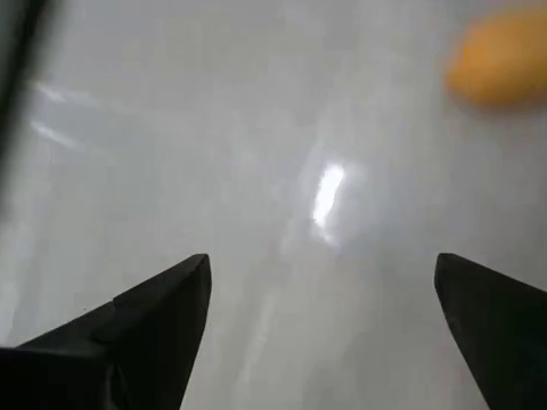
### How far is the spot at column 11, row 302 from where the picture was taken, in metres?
0.365 m

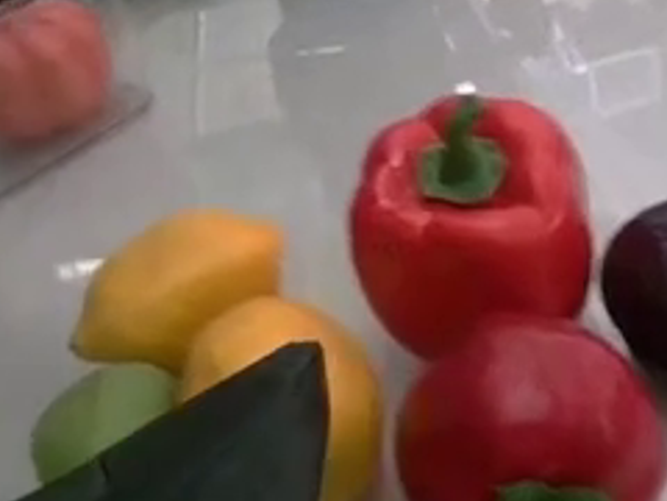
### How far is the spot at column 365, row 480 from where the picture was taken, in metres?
0.257 m

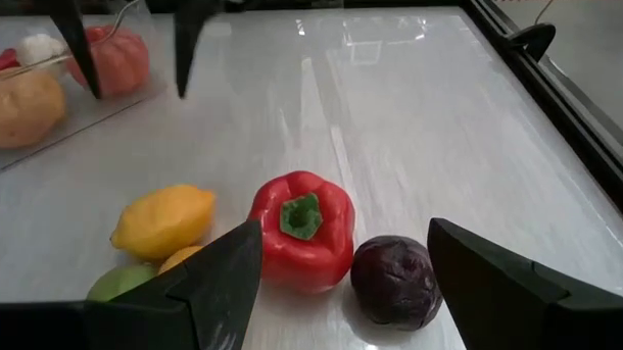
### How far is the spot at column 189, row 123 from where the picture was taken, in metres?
0.355 m

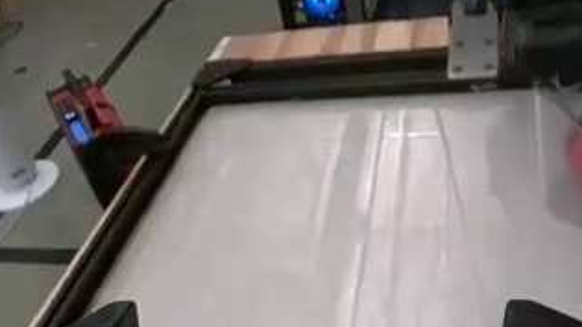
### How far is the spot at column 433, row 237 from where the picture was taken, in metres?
0.493 m

